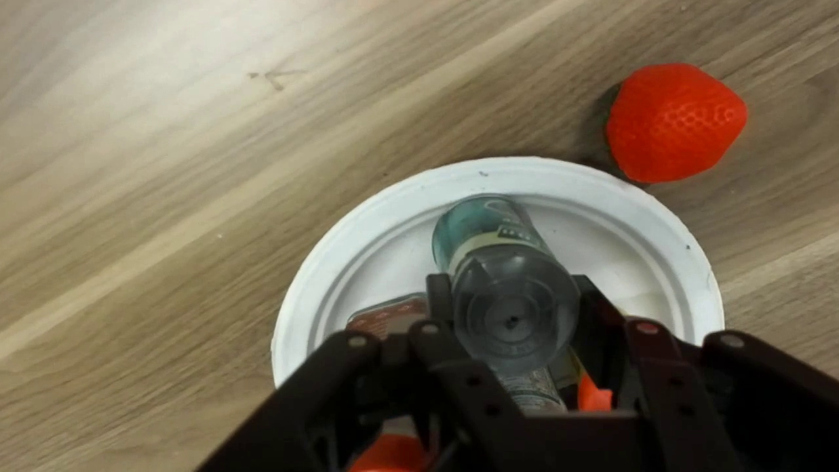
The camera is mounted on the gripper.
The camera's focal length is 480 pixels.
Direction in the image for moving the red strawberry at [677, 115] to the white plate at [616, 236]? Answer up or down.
down
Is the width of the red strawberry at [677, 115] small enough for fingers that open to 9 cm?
yes
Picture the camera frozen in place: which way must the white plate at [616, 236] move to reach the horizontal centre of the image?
left
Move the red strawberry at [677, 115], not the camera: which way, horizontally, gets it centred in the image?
left
